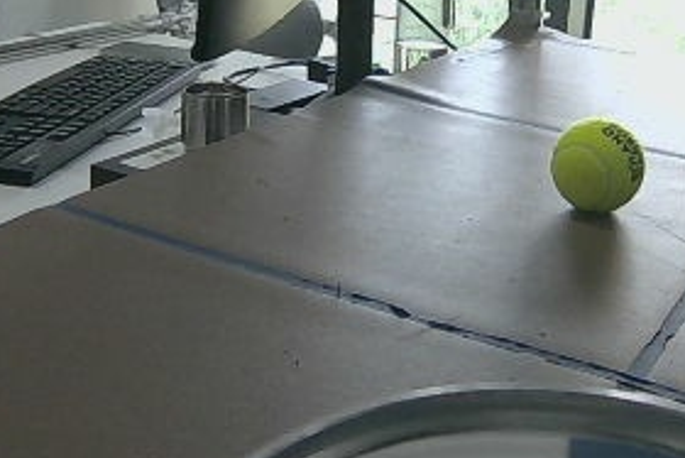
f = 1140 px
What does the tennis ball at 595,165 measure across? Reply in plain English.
Maybe 65 millimetres.
